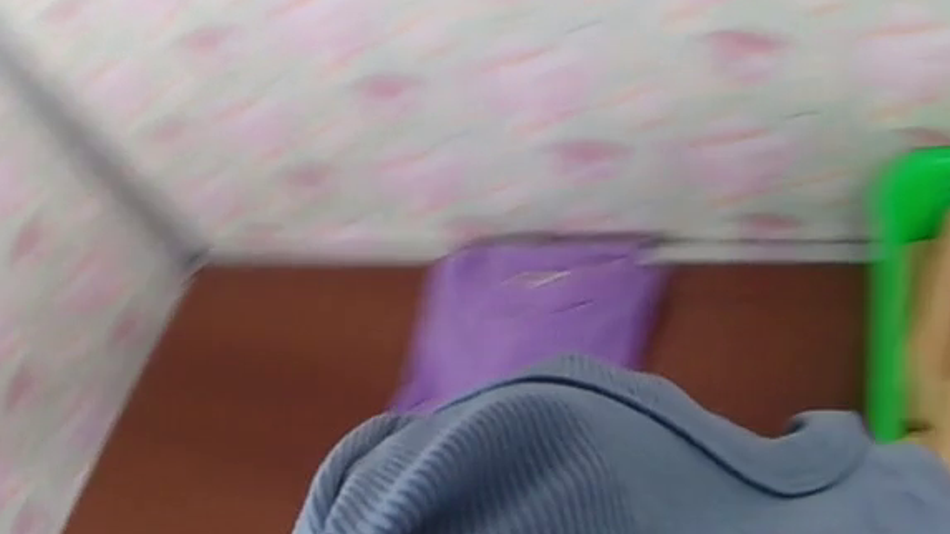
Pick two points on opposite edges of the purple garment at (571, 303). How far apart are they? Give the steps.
Actual size: about 23.9 cm
Opposite edges: (415, 335), (664, 284)
Size in the image = sqrt((664 - 415)^2 + (335 - 284)^2) = 254 px
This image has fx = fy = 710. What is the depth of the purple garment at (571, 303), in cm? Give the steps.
Distance from the camera = focal length * actual size / size in the image = 710 * 23.9 / 254 = 66.8 cm
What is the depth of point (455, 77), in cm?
59.6
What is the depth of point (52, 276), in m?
0.845
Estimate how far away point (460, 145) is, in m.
0.661
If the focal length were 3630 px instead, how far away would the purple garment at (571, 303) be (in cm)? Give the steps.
Distance from the camera = focal length * actual size / size in the image = 3630 * 23.9 / 254 = 341.6 cm
